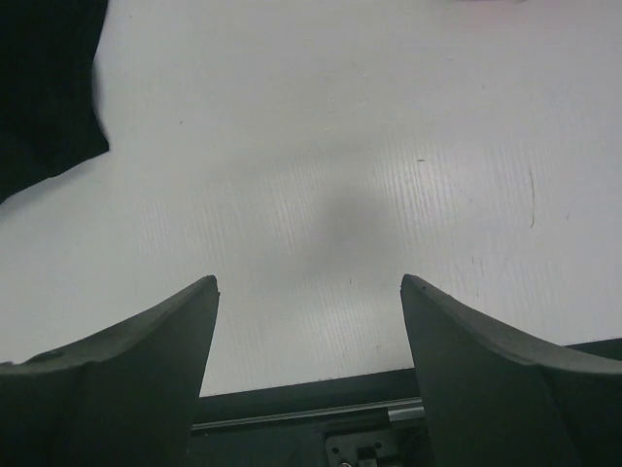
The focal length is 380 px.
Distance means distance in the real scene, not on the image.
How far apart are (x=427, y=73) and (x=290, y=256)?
0.632ft

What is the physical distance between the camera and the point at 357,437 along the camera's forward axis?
0.36 metres

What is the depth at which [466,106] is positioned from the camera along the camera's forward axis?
0.31 meters

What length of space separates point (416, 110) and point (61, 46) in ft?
1.03

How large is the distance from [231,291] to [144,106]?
0.609ft

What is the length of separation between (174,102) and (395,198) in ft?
0.70

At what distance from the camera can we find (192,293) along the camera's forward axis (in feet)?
0.40

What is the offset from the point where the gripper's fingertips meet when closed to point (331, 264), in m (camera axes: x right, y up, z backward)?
(0.019, -0.005, -0.190)

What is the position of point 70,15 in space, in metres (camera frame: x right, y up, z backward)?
(-0.212, 0.196, -0.329)

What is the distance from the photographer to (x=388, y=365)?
13.62 inches

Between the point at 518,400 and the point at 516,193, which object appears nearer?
the point at 518,400

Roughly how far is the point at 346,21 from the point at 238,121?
0.400 feet

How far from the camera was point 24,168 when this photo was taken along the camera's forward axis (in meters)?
0.33

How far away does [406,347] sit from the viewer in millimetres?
342

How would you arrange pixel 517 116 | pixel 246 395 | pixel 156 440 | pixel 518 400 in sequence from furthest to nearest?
pixel 246 395 → pixel 517 116 → pixel 156 440 → pixel 518 400

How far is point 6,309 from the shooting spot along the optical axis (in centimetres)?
38.4

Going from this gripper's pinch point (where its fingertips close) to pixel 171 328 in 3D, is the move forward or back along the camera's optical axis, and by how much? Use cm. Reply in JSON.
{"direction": "back", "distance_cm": 4.9}

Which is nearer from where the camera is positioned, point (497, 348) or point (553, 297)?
point (497, 348)

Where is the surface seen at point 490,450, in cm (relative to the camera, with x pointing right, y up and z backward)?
(3.7, -4.4, -7.8)

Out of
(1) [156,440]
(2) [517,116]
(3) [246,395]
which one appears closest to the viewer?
(1) [156,440]

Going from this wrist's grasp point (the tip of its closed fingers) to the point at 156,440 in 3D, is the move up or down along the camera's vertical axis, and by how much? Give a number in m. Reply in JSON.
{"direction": "down", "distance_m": 0.032}

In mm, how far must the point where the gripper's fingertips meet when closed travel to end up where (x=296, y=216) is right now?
192

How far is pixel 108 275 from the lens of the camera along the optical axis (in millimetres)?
366

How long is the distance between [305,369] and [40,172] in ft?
0.98

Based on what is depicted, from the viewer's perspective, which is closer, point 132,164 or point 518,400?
point 518,400

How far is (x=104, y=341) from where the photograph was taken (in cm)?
8.4

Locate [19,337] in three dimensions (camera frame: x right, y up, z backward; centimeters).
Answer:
(-30.1, -10.1, -38.7)
